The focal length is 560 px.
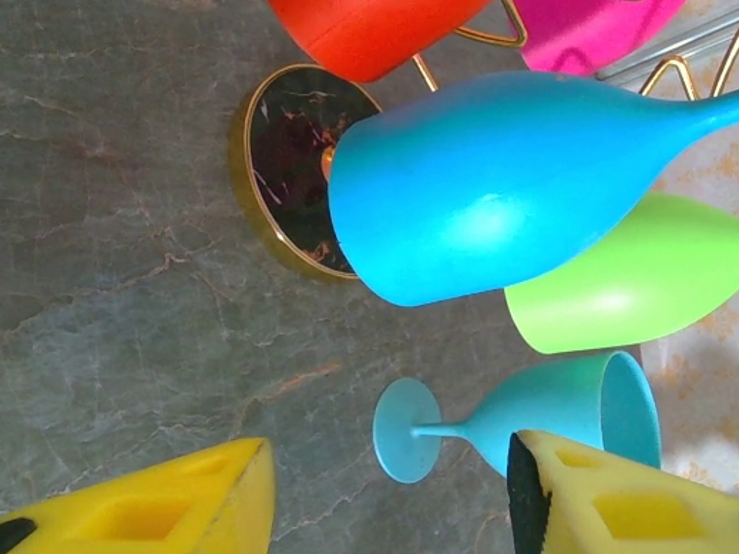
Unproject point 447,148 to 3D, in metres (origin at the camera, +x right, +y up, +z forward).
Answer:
(0.026, 0.043, 0.184)

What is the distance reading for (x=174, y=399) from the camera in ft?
0.988

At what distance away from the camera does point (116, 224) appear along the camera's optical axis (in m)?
0.296

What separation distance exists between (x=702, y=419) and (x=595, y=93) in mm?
728

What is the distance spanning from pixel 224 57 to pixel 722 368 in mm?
730

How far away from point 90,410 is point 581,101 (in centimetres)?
25.3

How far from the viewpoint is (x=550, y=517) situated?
7.0 centimetres

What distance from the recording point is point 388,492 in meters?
0.396

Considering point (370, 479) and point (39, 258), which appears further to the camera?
point (370, 479)

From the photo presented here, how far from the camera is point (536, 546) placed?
0.078 metres

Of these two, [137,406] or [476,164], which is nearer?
[476,164]

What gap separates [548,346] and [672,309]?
6.5 centimetres

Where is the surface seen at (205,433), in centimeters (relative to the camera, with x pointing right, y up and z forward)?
(-8.9, -8.5, 31.0)

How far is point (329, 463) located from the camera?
365 mm

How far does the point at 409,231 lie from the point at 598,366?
0.559 ft

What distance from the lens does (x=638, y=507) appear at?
0.231 feet

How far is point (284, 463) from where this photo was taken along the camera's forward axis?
1.119ft

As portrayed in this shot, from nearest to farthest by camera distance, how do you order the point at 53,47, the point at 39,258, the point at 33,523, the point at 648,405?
1. the point at 33,523
2. the point at 39,258
3. the point at 53,47
4. the point at 648,405

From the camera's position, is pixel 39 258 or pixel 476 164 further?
pixel 39 258

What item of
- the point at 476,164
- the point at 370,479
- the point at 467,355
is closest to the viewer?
the point at 476,164

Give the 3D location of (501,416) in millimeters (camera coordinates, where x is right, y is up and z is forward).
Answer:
(79, -83, 335)

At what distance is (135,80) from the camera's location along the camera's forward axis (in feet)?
1.040
